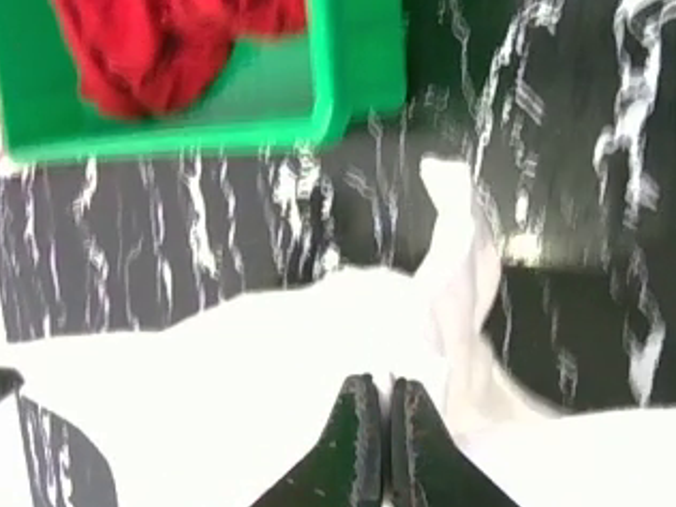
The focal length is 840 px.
viewer distance to the surface at (497, 371)	38.1 centimetres
Distance (the surface at (497, 371), the surface at (375, 396))	26.3 centimetres
camera-to-surface at (465, 505) distance	8.5 centimetres
the surface at (31, 422) observed depth	86.4 centimetres
the surface at (480, 152) ↔ the surface at (31, 422) distance	65.4 centimetres
lens-to-surface at (5, 503) distance	93.7 centimetres
